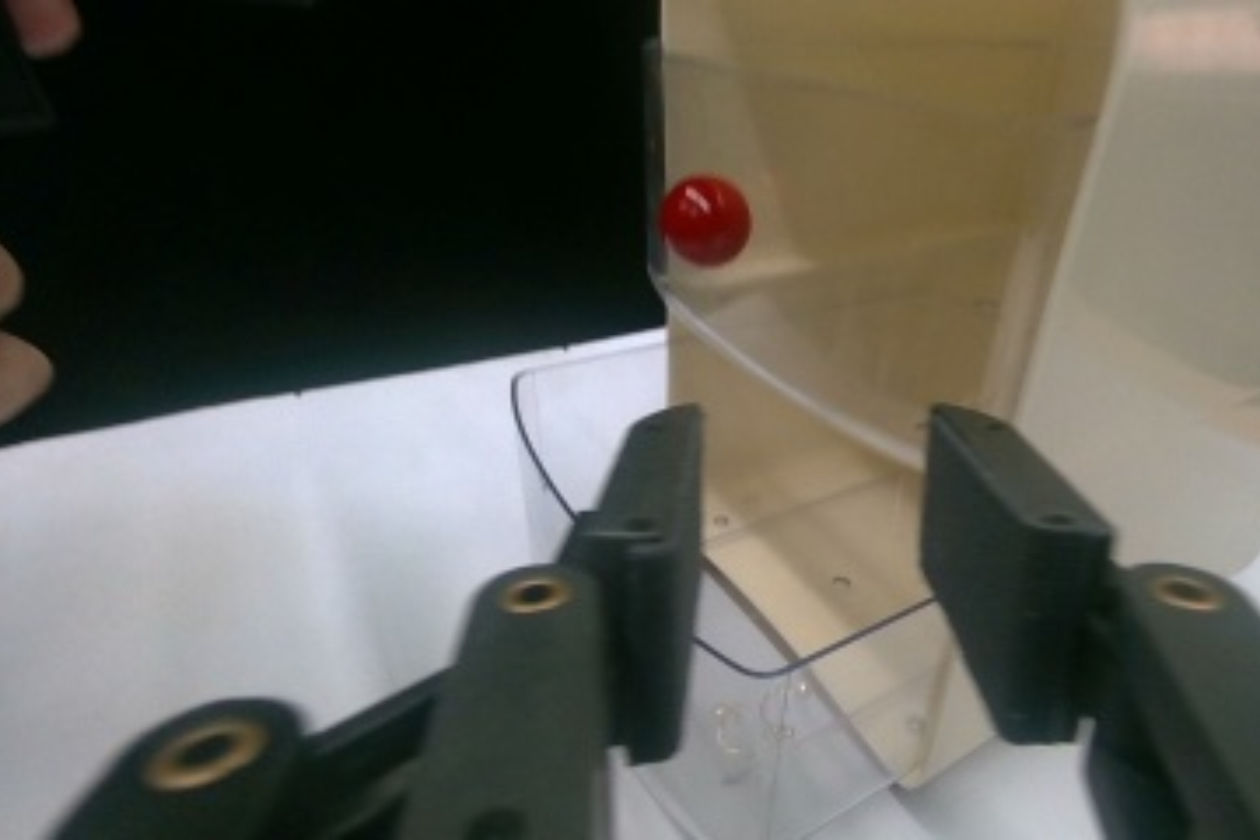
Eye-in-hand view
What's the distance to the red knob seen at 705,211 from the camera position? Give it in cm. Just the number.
13.9
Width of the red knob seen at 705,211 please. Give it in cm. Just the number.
1.7
